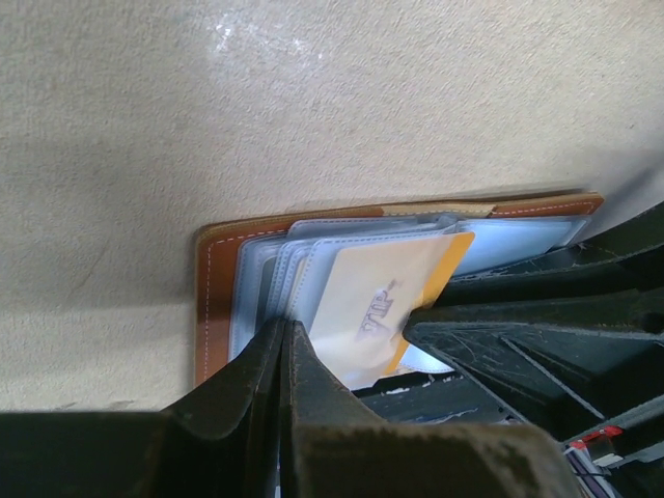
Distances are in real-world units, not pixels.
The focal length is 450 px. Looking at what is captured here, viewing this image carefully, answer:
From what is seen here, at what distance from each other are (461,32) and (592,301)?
0.11 meters

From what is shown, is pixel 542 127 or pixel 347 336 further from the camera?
pixel 347 336

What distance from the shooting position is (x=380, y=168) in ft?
0.42

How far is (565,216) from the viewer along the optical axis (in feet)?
0.60

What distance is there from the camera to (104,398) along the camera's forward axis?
0.16m

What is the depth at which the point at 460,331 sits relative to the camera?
17.2cm

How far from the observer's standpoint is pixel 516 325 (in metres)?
0.17

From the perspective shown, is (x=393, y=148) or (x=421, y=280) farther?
(x=421, y=280)

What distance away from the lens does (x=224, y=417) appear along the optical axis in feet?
0.23

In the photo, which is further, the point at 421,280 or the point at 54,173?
the point at 421,280

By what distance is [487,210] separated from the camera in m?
0.16

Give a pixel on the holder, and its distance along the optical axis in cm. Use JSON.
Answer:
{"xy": [214, 300], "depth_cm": 13.6}

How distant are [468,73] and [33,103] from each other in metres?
0.10

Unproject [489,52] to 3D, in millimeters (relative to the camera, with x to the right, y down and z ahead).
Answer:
(39, -49, 114)

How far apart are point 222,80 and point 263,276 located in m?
0.06

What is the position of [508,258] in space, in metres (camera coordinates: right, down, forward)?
(0.071, 0.004, 0.183)

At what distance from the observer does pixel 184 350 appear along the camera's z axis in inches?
6.19
